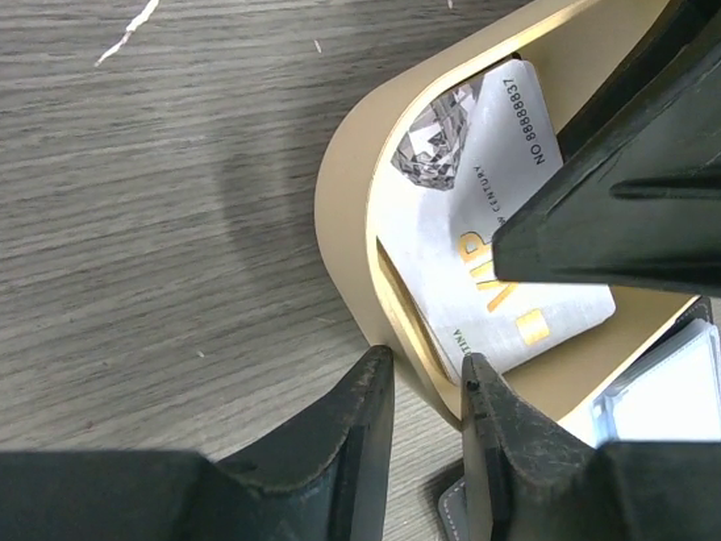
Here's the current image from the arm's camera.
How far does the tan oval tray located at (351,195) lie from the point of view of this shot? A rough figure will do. About 12 cm.
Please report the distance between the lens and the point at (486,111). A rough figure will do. Depth: 15 cm.
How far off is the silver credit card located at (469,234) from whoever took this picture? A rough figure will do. I'd estimate 15 cm.
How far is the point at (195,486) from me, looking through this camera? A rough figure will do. Somewhere near 4 cm.
